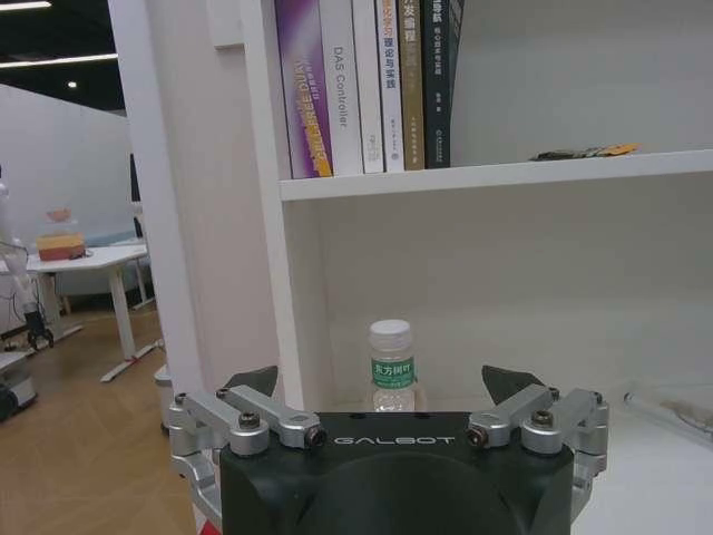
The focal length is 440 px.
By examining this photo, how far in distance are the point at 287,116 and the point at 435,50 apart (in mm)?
155

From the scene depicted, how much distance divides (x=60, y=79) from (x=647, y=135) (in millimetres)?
6395

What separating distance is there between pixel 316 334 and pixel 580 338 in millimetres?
404

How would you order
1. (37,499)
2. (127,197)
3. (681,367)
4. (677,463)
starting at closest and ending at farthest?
(677,463) → (681,367) → (37,499) → (127,197)

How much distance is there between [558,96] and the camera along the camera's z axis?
59.1 centimetres

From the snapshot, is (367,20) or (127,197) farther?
(127,197)

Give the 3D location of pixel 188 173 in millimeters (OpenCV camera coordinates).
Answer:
(-246, -148, 643)

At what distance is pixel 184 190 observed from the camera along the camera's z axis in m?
0.649

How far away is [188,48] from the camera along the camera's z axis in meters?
0.607

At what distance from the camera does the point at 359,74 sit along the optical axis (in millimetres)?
422

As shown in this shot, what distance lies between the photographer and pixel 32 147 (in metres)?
3.879

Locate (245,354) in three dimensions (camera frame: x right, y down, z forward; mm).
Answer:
(-177, 129, 700)

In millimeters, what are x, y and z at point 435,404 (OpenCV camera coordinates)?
(120, 199, 672)

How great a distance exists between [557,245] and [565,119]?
0.174 m

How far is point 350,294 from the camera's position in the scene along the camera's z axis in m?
0.661

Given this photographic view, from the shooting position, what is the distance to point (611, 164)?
378mm

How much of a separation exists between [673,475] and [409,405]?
322 mm

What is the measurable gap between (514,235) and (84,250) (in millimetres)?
3121

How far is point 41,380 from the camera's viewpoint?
2.780 metres

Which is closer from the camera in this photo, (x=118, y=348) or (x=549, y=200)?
(x=549, y=200)

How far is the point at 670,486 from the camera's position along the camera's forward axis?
0.463 metres

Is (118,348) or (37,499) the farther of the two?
(118,348)

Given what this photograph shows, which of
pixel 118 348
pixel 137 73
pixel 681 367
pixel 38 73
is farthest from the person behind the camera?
pixel 38 73
